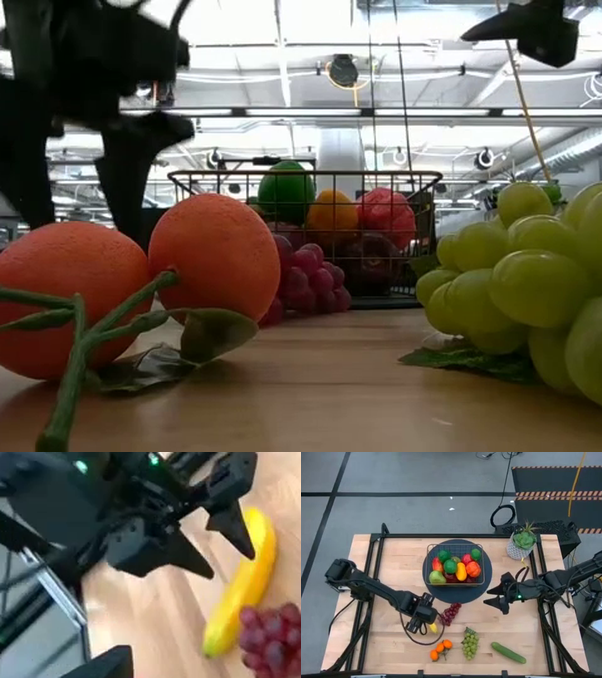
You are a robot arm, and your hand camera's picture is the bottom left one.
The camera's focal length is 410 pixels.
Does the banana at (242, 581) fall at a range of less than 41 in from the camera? Yes.
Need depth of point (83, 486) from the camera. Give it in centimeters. 27.9 cm from the camera.
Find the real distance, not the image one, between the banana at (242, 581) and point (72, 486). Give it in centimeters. That's roughly 21.2 cm.
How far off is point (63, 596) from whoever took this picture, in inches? I'd say 26.5 in.
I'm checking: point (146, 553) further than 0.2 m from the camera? Yes.
